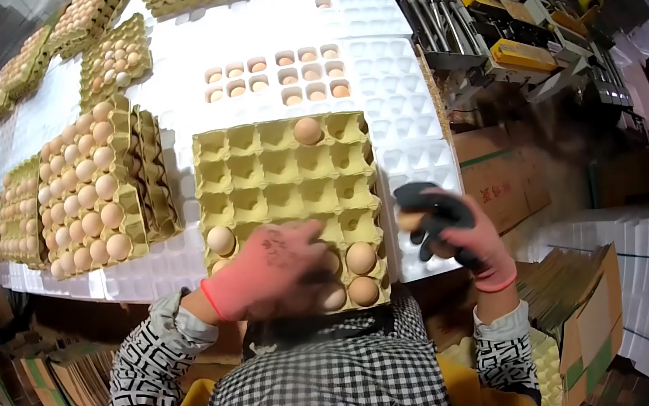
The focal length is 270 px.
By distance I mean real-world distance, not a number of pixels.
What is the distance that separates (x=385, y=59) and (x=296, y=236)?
0.527m

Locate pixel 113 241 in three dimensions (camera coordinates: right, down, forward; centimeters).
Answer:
(-31.7, 6.0, 30.8)

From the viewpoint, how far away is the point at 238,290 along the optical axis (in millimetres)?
264

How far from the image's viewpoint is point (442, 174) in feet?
1.909

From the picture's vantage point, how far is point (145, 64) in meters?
0.535

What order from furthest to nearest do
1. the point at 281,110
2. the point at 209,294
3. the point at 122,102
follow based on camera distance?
the point at 281,110 > the point at 122,102 > the point at 209,294

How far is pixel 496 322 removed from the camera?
27.8 centimetres

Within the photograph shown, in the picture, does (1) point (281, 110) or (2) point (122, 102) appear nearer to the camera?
(2) point (122, 102)

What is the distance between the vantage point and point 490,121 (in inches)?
57.96

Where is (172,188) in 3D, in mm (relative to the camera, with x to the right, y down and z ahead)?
(-335, -33, 525)

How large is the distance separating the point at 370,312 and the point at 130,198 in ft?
1.397

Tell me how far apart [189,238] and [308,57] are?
52.0cm

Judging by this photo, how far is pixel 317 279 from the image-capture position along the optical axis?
1.054ft

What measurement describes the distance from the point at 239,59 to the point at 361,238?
1.688ft

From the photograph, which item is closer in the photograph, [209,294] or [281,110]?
[209,294]

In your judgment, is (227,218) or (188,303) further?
(227,218)

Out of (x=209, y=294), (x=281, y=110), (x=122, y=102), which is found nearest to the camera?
(x=209, y=294)

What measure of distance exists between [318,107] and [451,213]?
40.7 centimetres

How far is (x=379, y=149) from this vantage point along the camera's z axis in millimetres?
570

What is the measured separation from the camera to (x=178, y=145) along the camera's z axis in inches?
21.39

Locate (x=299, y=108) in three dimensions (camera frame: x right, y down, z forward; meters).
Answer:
(-0.053, -0.209, 0.570)

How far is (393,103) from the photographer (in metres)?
0.574

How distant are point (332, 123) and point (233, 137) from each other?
0.155 metres
